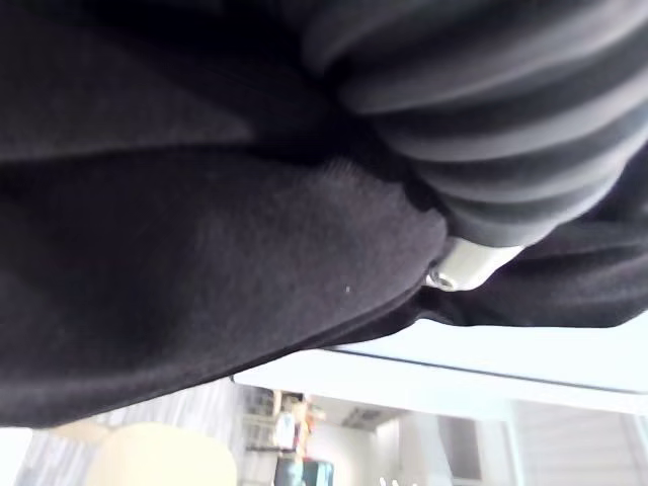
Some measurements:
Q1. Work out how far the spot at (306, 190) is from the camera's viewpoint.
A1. 0.071 m

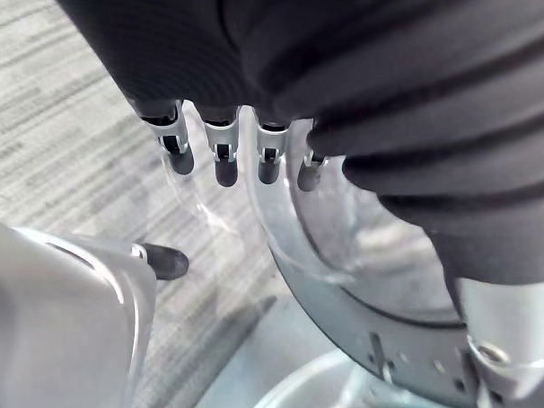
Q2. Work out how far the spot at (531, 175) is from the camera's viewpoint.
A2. 0.059 m

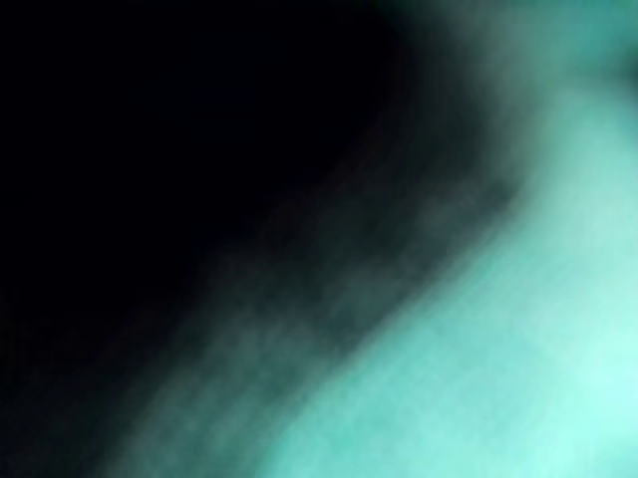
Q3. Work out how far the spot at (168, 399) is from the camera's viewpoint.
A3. 0.055 m

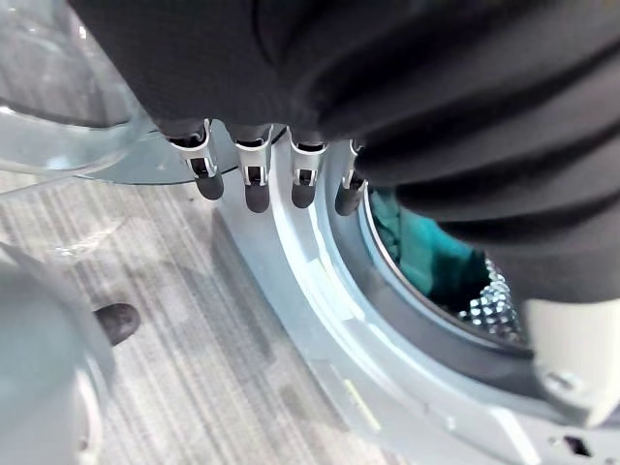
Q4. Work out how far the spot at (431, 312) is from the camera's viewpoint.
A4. 0.320 m

